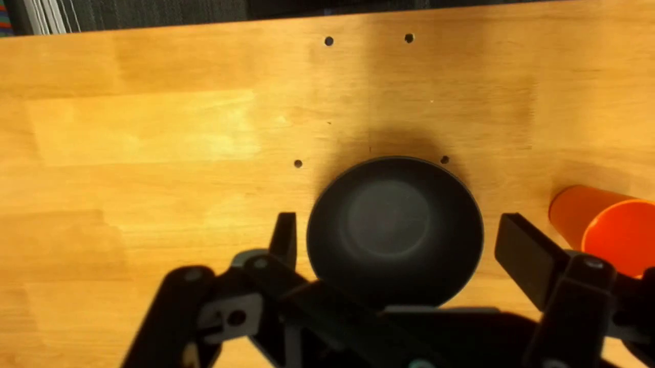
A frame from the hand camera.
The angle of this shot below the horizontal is 74°.
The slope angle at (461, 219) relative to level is 66°.
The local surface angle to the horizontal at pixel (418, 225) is 2°.
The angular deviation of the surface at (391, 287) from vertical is 30°.
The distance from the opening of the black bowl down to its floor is 6 centimeters.
